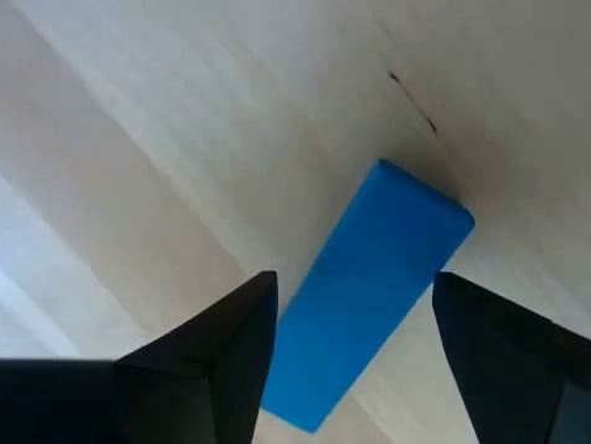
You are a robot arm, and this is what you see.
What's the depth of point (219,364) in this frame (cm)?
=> 6.3cm.
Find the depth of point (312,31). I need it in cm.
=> 10.6cm.
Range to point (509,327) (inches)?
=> 2.8in.
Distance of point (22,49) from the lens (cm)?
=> 12.5cm.
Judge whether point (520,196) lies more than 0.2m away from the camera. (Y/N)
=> N.
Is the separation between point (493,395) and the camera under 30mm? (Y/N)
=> N.
